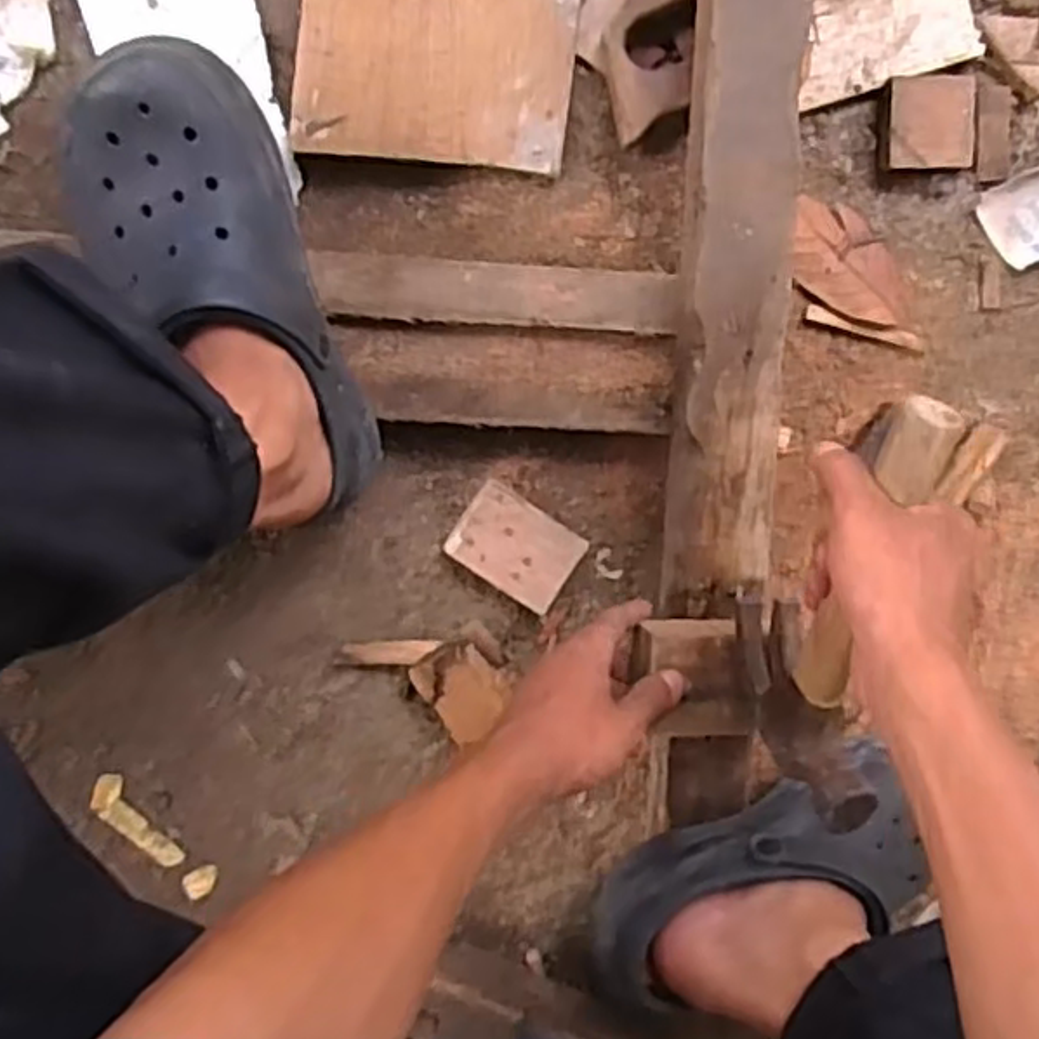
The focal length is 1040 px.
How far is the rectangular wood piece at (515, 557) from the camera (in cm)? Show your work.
Endpoints: (463, 511), (568, 581)
True size: about 8.3 cm
Size in the image = sqrt((568 - 463)^2 + (581 - 511)^2) = 126 px
Distance = focal length * true size / size in the image = 1040 * 8.3 / 126 = 68.5 cm
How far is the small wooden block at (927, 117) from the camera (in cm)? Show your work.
Endpoints: (927, 75), (927, 173)
True size: about 6.6 cm
Size in the image = 173 - 75 = 98 px
Distance = focal length * true size / size in the image = 1040 * 6.6 / 98 = 70.0 cm
